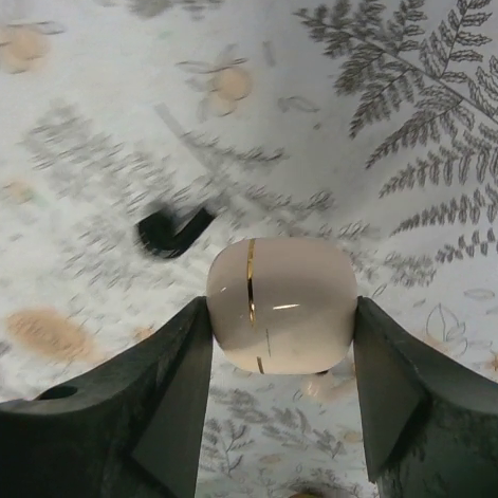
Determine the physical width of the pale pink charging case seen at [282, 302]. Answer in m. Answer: 0.041 m
